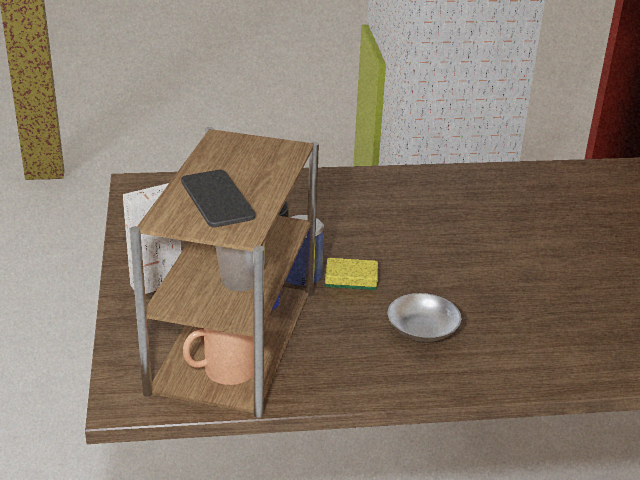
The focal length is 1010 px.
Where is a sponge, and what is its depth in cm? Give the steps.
Location: (351, 274)
Edges: (326, 272), (377, 275)
Size in the image = √((377 - 326)² + (275 - 272)²) = 51 px
Real size ≈ 9.1 cm
Distance from the camera = focal length · real size / size in the image = 1010 · 9.1 / 51 = 180.2 cm
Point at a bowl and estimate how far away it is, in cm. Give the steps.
Location: (424, 317)
Edges: (389, 317), (460, 317)
Size in the image = 460 - 389 = 71 px
Real size ≈ 12.0 cm
Distance from the camera = focal length · real size / size in the image = 1010 · 12.0 / 71 = 170.7 cm
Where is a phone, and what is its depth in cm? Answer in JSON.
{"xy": [217, 198], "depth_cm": 145.4}
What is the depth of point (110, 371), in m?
1.595
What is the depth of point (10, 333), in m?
2.703
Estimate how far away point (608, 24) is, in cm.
484.1
